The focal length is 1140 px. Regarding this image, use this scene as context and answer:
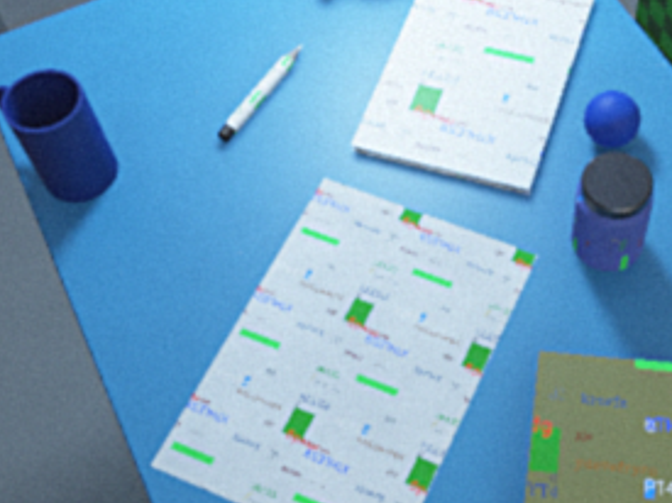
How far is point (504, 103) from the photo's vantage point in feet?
3.502

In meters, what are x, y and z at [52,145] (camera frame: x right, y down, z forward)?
(-0.233, -0.090, 1.001)

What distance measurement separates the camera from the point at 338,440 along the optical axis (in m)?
0.928

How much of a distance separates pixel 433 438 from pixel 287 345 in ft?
0.491

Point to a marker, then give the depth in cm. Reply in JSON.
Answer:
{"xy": [257, 96], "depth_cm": 110.1}

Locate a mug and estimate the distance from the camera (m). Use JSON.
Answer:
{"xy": [64, 147], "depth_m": 1.008}

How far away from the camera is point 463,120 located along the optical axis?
1.063 metres

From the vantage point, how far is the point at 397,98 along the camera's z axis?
1.084 meters

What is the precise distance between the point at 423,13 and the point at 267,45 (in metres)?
0.158

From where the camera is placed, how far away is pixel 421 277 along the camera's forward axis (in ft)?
3.265

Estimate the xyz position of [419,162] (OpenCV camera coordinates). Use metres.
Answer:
(0.078, -0.082, 1.050)

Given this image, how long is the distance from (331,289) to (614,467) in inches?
11.41

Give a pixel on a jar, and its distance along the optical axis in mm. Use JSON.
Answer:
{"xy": [612, 211], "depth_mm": 893}

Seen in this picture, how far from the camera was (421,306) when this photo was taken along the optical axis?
98.1cm

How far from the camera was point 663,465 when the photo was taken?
856 millimetres

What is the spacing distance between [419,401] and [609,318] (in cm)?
17.7

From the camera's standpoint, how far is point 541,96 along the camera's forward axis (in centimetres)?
106.7
